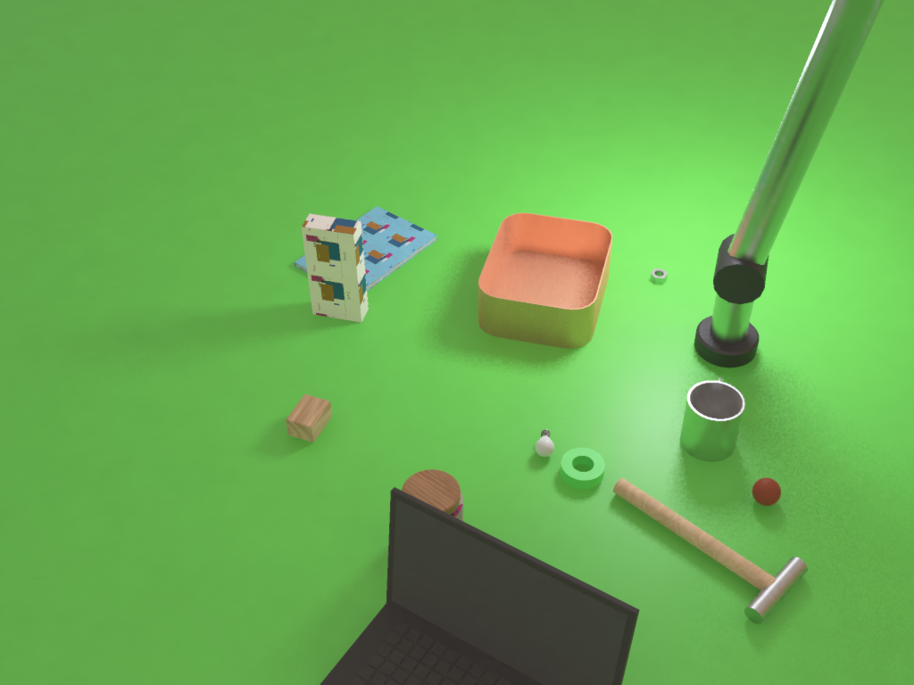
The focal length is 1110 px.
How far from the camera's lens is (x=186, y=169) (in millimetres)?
2241

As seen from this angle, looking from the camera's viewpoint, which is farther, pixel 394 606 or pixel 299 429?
pixel 299 429

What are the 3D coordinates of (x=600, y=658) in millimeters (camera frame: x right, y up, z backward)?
(164, -363, -1272)

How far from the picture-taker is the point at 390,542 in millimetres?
1389

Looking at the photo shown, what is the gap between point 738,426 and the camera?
1617 millimetres

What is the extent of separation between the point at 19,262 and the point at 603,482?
3.753 ft

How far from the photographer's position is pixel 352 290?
184.2 centimetres

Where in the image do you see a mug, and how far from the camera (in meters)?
[709,432], 1.604 meters

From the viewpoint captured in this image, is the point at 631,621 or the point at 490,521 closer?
the point at 631,621

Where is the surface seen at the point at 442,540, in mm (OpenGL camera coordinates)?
(-18, -237, -1329)

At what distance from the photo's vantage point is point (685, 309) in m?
1.903

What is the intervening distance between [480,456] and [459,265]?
0.462m

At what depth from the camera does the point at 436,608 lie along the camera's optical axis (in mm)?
1399

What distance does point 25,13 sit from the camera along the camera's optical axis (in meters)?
2.773

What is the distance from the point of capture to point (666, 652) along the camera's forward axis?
140.7 centimetres

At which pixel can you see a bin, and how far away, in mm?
(544, 277), 1966 mm

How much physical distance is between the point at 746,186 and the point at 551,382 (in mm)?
685

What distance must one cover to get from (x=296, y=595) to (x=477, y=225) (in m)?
0.866

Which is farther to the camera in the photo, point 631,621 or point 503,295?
point 503,295
